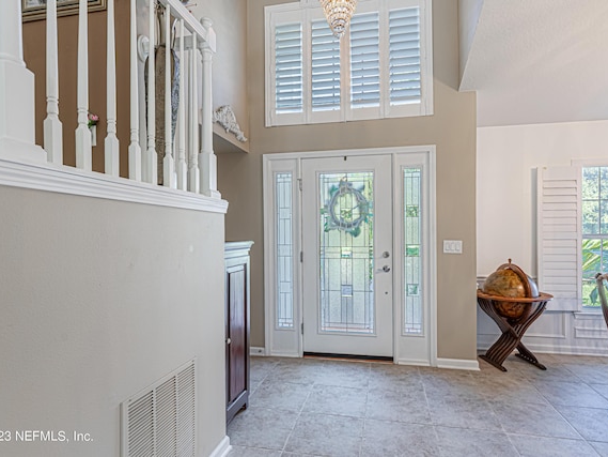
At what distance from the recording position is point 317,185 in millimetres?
3603

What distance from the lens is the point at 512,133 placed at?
3749 millimetres

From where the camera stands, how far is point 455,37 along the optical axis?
322 centimetres

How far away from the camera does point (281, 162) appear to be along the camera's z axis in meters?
3.67

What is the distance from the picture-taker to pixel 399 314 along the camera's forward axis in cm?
340

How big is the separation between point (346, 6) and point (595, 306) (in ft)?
13.0

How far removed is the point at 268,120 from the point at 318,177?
2.69 feet

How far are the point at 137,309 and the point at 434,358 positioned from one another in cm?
289

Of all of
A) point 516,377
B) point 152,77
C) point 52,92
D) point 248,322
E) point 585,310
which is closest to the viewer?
point 52,92

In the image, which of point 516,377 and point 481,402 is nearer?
point 481,402

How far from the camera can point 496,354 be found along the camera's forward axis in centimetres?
334

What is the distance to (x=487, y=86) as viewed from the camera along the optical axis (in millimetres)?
3063

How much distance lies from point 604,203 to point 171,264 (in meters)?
4.38

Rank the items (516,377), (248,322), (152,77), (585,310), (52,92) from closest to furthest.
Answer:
(52,92) → (152,77) → (248,322) → (516,377) → (585,310)

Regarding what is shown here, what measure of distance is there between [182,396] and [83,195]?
1.04 m

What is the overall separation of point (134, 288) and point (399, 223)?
264 centimetres

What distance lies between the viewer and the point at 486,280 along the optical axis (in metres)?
3.38

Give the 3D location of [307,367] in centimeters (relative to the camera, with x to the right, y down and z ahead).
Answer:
(3, 135, 332)

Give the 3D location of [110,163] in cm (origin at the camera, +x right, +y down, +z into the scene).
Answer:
(-70, -24, 127)

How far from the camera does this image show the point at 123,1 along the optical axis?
6.80 ft

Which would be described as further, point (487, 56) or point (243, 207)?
point (243, 207)

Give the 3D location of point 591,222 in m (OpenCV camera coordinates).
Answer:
(3.14, -0.07, 3.63)

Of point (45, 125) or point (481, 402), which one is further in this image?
point (481, 402)
